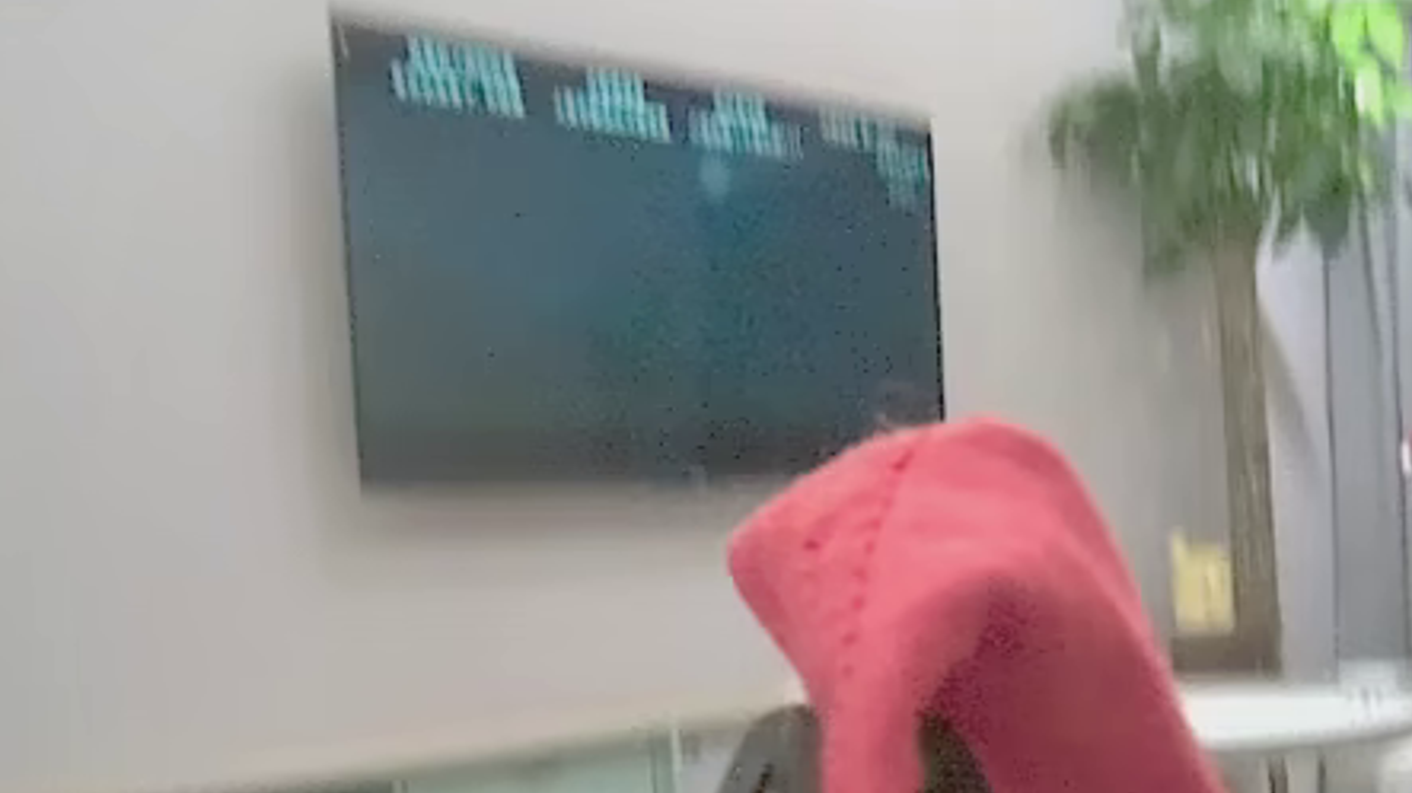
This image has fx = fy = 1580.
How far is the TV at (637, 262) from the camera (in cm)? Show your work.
Actual span ~ 70.9 cm
Endpoints: (635, 69), (641, 483)
Span in pixels = sqrt((641 - 635)**2 + (483 - 69)**2) = 414 px
Depth = focal length * actual span / span in pixels = 1580 * 70.9 / 414 = 270.6 cm
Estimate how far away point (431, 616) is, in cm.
254.0
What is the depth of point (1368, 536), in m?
4.060
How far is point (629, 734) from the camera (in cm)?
232.2
